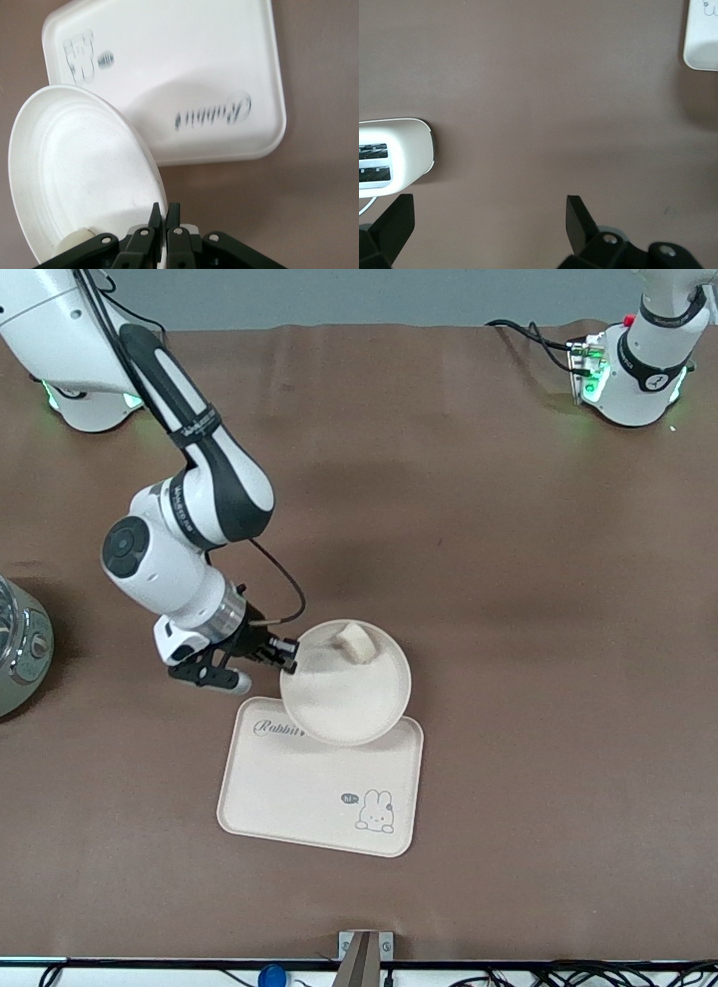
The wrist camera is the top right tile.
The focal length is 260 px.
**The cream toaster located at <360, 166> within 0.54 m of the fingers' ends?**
Yes.

